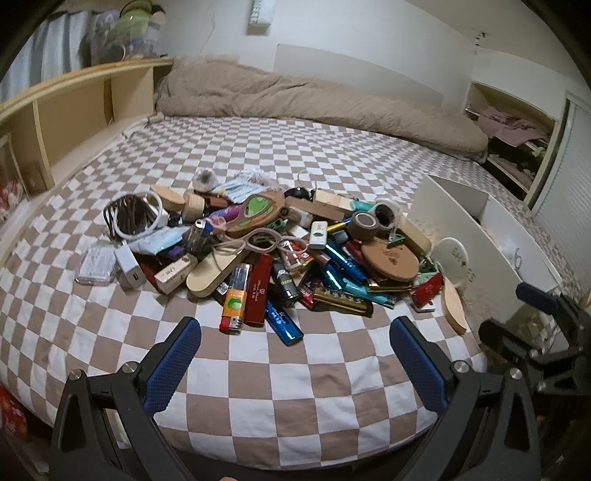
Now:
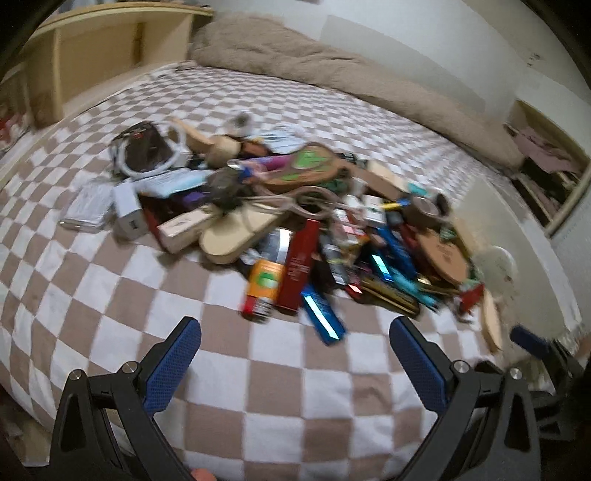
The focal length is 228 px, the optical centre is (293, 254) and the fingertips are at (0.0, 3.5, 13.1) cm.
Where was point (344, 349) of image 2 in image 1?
[302, 347]
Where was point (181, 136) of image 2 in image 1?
[159, 201]
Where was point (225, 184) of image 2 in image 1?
[195, 238]
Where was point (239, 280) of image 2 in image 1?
[217, 307]
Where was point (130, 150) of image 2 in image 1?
[121, 216]
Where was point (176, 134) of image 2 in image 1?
[154, 200]
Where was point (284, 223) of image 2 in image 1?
[245, 259]
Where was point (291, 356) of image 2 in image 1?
[260, 356]
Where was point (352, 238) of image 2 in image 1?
[300, 261]
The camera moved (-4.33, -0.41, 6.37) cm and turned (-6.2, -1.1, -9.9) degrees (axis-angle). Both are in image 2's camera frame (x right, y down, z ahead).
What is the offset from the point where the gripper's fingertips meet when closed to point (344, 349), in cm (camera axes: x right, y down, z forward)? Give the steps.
Same point in image 1: (302, 347)
Lens distortion: too large to triangulate
Estimated depth: about 17.2 cm
Right of the camera: about 4.2 cm
Down from the camera: about 7.8 cm
From the fingertips = (right, down, depth) - fingertips = (4.2, 7.8, 17.2) - (0.0, 3.5, 13.1) = (4.2, 4.3, 4.1) cm
Is that point where the fingertips would close? no
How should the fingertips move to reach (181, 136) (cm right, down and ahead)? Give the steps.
Same point in image 1: (159, 201)
Lens distortion: too large to triangulate
Estimated depth: about 21.0 cm
Right of the camera: about -12.6 cm
Down from the camera: about -13.3 cm
From the fingertips = (right, down, depth) - fingertips = (-12.6, -13.3, 21.0) - (0.0, 3.5, 13.1) = (-12.6, -16.8, 7.9) cm
Is that point where the fingertips would close? no
